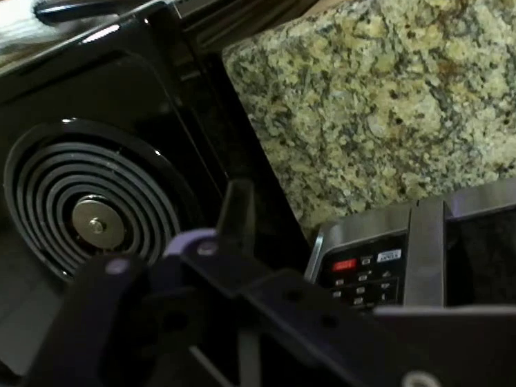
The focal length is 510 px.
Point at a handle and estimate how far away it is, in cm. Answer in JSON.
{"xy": [426, 254], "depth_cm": 33.0}
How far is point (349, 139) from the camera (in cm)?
48.8
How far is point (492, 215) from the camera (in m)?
0.402
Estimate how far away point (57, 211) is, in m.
0.532
